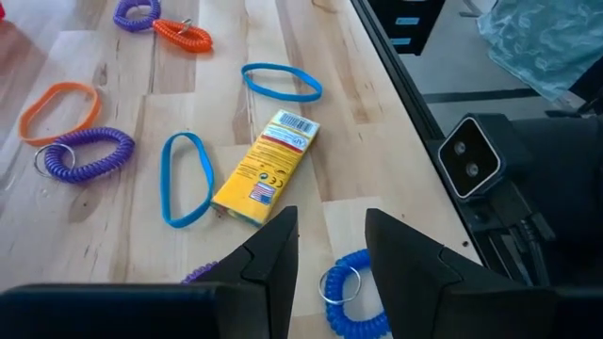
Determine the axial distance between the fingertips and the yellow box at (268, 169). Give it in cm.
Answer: 9.8 centimeters
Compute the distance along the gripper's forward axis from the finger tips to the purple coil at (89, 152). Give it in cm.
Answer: 11.3 centimeters
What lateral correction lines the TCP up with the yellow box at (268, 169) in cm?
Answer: 3.4 centimeters to the left
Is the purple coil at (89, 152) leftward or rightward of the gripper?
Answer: left
